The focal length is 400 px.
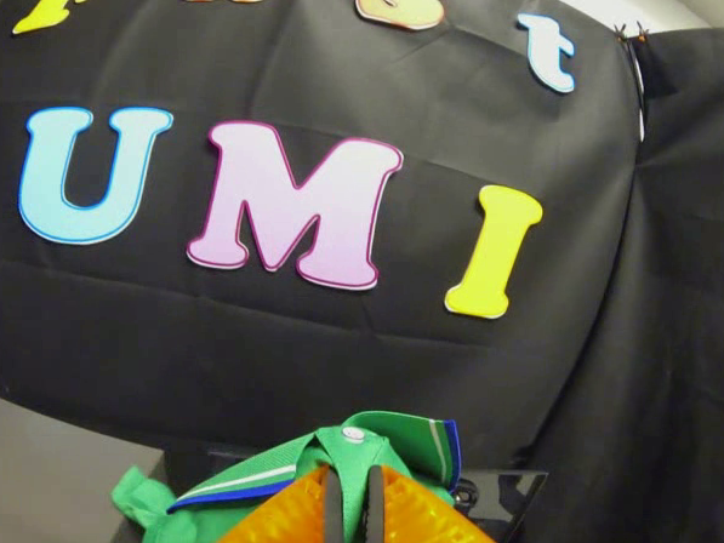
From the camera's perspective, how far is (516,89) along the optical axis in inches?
30.61

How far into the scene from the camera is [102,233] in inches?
25.30

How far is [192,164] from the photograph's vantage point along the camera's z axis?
0.668m

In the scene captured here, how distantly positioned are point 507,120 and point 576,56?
38.9cm

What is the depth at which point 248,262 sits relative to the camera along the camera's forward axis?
2.349 ft

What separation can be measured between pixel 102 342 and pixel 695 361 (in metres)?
1.233

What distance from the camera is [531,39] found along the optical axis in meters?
0.770

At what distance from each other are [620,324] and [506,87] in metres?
0.690

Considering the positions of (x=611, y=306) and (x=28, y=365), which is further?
(x=611, y=306)

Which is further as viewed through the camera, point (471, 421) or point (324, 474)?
point (471, 421)

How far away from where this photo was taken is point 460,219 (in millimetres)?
786

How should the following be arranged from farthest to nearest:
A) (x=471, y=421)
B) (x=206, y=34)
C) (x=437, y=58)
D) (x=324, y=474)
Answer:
(x=471, y=421), (x=437, y=58), (x=206, y=34), (x=324, y=474)

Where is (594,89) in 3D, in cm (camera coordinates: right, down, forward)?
(61.7, -58.1, 82.3)

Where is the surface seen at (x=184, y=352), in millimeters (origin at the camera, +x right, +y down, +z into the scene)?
(-348, 175, 709)

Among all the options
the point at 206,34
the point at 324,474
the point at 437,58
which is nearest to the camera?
the point at 324,474

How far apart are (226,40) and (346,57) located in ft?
0.812

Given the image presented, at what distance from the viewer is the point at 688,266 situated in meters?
0.673

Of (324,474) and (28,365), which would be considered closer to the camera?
(324,474)

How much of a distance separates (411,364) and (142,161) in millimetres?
711

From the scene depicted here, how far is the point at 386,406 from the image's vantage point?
2.626 feet

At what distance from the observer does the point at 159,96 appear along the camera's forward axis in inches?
24.73

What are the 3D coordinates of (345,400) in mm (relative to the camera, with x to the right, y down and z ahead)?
(-35, 305, 781)

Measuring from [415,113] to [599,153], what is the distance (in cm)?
50.5
